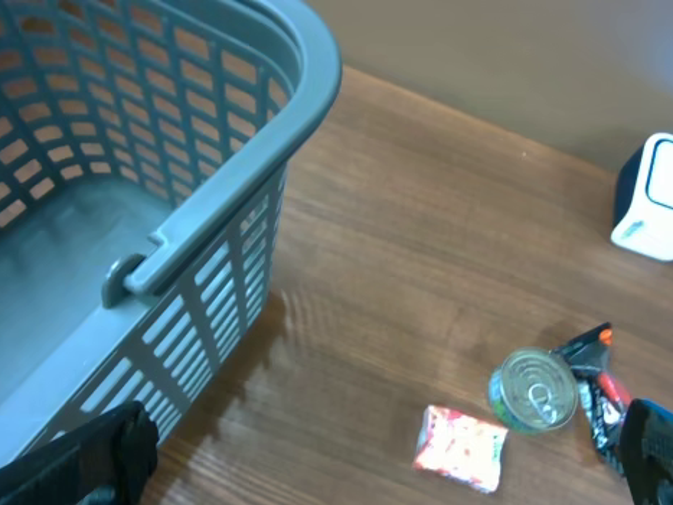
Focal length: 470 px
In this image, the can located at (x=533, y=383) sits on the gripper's right.
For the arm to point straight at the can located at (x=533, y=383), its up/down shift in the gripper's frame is 21.7cm down.
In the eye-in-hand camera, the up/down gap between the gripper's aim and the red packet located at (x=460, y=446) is 23.7cm down.
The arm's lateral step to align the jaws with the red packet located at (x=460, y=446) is 6.0cm to the right.
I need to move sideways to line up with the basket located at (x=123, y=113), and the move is 21.3cm to the left.
